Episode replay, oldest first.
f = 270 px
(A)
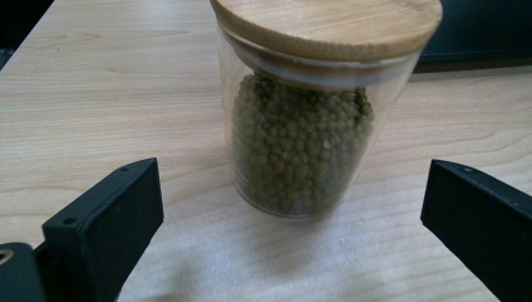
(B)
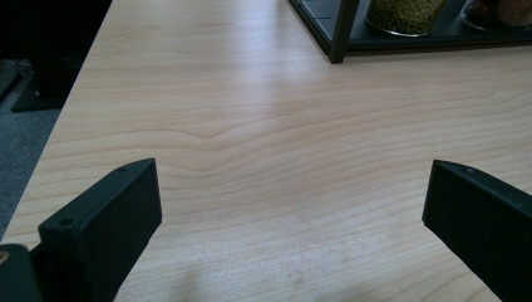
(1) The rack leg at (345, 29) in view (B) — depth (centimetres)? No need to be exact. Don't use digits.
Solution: twenty-one centimetres
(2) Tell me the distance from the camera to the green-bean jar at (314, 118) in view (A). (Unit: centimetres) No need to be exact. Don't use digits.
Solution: eight centimetres
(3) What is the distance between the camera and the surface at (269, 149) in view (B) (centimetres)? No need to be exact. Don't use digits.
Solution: sixteen centimetres
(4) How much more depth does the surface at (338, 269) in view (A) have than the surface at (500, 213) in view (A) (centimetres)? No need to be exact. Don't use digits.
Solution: five centimetres
